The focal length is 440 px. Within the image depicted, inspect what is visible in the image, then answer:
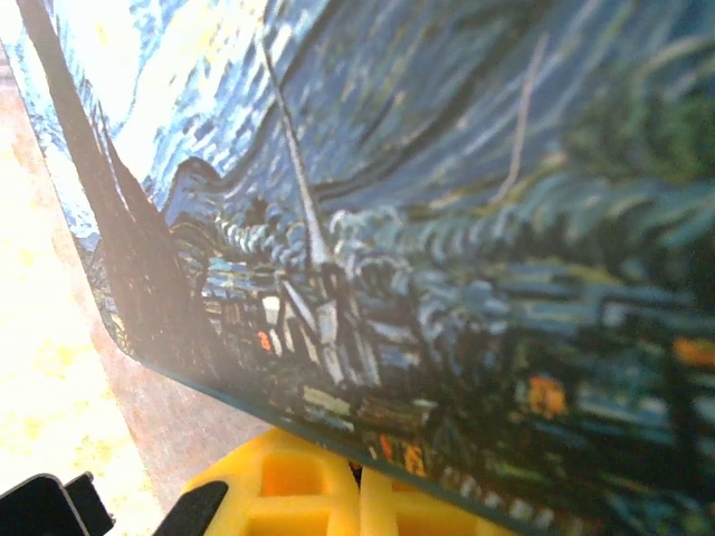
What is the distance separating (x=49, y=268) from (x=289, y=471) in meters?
0.676

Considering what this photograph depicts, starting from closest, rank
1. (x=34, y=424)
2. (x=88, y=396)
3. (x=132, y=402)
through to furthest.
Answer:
(x=132, y=402) → (x=34, y=424) → (x=88, y=396)

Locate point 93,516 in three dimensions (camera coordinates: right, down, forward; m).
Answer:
(-0.095, 0.089, 0.153)

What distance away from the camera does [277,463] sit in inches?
2.75

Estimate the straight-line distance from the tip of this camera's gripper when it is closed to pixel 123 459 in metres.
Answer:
0.657

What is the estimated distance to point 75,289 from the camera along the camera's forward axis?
2.011 feet

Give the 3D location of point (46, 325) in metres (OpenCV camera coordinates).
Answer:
(-0.426, 0.082, 0.583)

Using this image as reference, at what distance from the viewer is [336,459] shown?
0.068m

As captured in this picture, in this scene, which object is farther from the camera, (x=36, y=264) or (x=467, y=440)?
(x=36, y=264)

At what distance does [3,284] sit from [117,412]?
0.226 meters

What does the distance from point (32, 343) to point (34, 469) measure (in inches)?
6.20

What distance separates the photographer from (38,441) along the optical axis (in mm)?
552

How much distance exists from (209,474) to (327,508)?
0.066 feet

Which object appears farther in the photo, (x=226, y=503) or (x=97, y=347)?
(x=97, y=347)

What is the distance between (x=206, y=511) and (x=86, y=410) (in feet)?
2.179

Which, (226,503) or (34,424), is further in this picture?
(34,424)

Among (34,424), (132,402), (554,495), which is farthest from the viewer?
(34,424)

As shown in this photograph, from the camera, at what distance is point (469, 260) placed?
4.0 cm

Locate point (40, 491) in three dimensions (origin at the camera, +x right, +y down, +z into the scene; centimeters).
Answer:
(-9.9, 7.0, 13.4)

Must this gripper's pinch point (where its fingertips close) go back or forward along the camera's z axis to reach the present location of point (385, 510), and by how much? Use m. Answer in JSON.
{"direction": "back", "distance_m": 0.038}

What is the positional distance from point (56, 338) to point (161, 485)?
0.254m

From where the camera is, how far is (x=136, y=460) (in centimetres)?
61.6

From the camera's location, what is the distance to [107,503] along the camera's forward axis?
584 mm

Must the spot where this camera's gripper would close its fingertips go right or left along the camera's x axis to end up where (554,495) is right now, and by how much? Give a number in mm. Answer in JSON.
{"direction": "right", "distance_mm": 18}

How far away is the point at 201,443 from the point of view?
340 millimetres

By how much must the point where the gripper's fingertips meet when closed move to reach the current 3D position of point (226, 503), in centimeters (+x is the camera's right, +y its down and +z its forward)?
(-1.8, -0.3, -3.6)

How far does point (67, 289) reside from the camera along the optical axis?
60.7 centimetres
